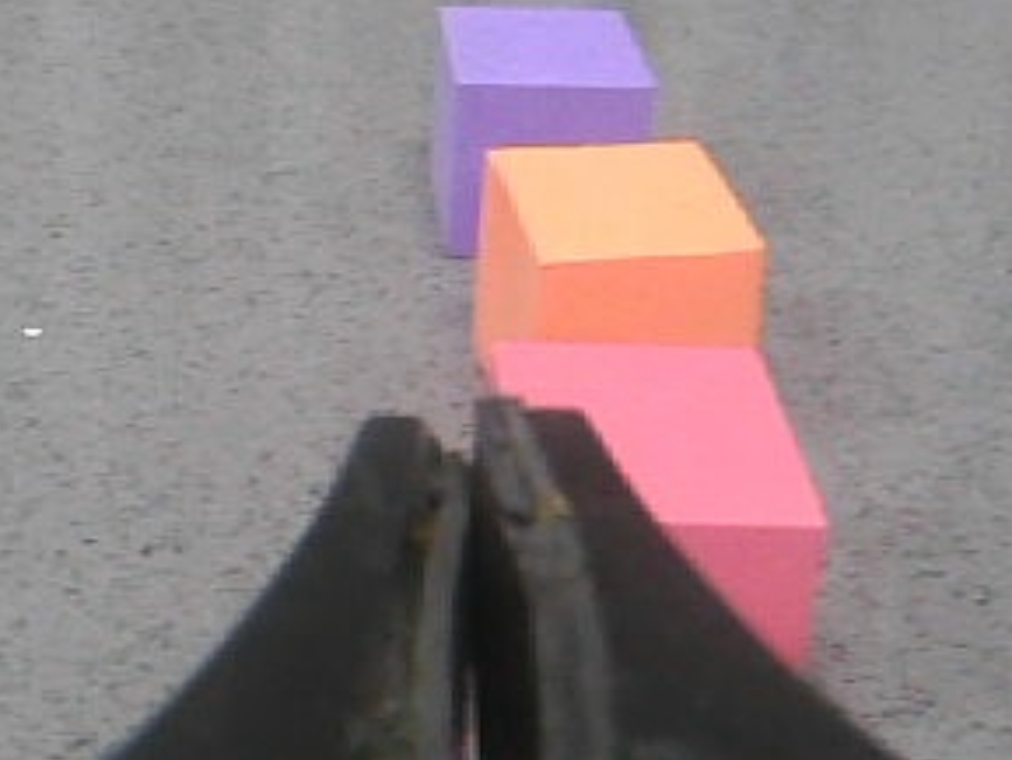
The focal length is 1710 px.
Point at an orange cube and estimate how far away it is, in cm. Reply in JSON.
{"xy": [607, 239], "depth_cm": 41.5}
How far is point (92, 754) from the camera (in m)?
0.34
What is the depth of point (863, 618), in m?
0.39
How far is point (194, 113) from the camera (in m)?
0.60
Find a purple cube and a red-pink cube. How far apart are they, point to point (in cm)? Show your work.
Purple cube: pixel (527, 75), depth ≈ 50.4 cm
Red-pink cube: pixel (691, 422), depth ≈ 35.1 cm
Offset across the image ≈ 8.1 cm
Depth offset = 50.4 - 35.1 = 15.3 cm
Distance = √(offset across the image² + depth offset²) = √(8.1² + 15.3²) = 17.3 cm
